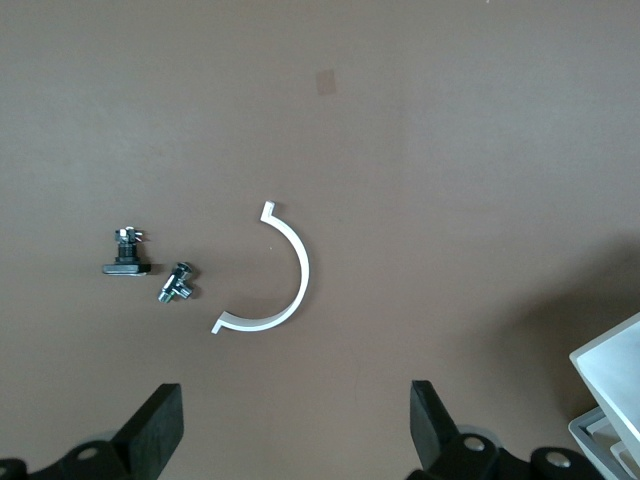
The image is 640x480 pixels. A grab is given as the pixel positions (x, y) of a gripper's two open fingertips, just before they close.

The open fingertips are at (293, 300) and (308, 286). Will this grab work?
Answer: No

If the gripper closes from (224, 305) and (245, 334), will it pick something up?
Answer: No

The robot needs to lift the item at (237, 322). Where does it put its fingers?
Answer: [[291, 289], [310, 297]]

